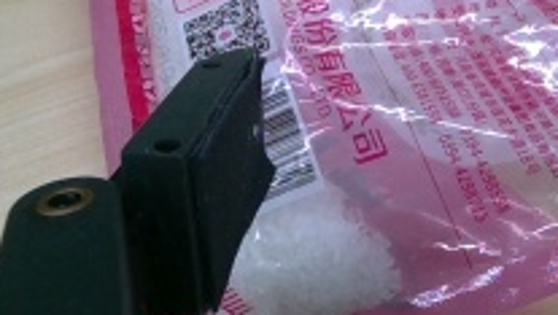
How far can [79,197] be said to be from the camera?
0.254 feet

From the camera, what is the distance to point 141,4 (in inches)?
6.82

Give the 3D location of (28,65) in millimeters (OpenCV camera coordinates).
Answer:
(-75, -28, 190)

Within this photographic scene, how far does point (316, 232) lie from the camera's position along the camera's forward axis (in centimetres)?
13.1

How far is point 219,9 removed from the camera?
0.16 m

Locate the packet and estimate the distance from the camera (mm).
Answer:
[462, 28], 146 mm

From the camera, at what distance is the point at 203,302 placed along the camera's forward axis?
8.2cm

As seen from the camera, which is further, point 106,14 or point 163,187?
point 106,14

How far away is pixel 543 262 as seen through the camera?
119 mm

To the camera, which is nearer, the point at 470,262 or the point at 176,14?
the point at 470,262

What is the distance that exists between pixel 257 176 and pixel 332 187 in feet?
0.11

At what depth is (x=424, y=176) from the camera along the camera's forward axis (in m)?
0.13

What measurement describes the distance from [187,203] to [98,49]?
0.336 feet

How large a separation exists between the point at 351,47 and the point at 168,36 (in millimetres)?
51

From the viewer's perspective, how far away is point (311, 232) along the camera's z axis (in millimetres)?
131

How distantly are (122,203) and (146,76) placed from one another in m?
0.09

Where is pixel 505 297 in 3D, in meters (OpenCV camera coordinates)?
(0.047, 0.030, 0.120)

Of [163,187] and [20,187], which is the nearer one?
[163,187]
